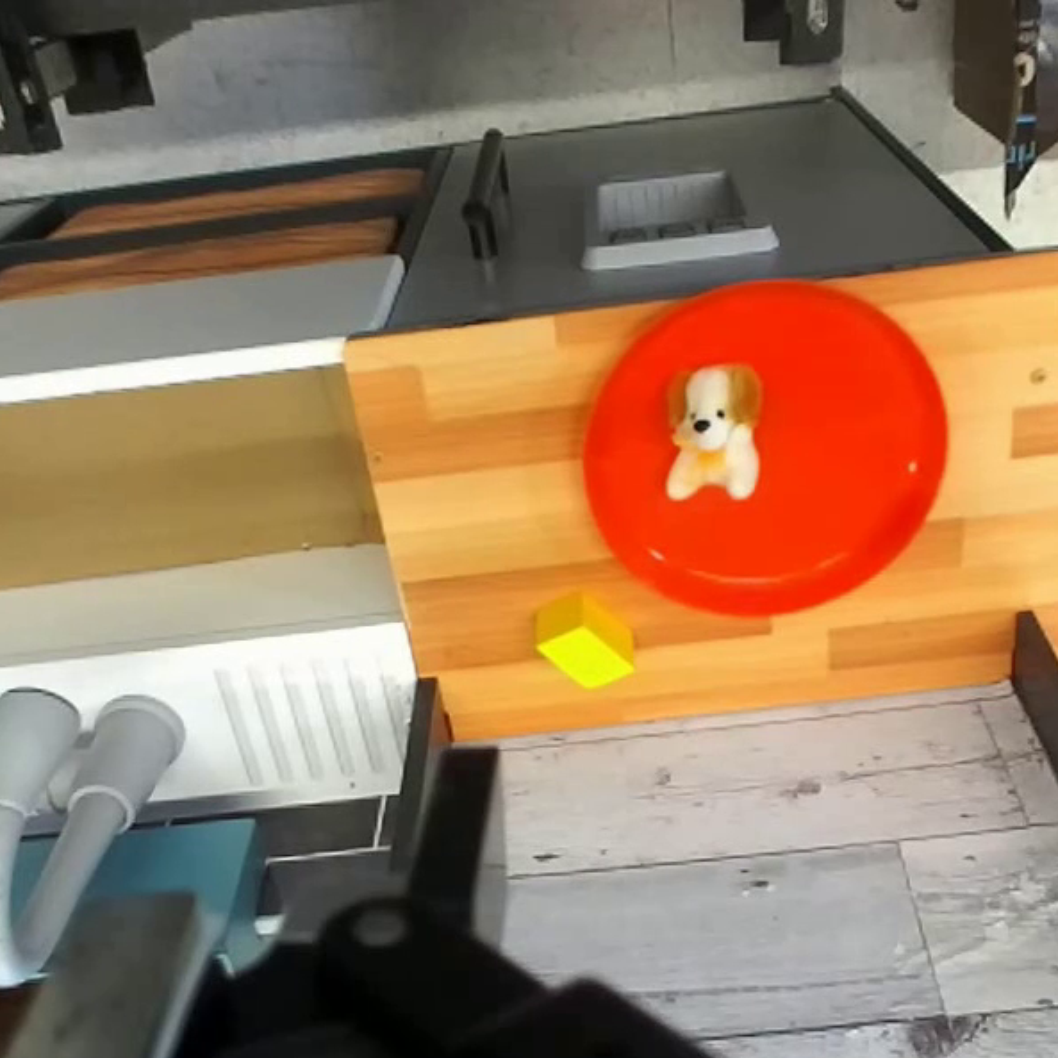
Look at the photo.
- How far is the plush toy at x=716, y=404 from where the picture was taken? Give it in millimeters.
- 603 mm
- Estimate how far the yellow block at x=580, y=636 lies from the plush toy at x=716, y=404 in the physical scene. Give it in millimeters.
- 160 mm
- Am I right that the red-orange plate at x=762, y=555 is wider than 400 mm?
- no
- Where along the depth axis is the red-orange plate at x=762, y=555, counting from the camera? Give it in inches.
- 26.9 in
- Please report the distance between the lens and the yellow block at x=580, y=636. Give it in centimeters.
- 70.2 cm
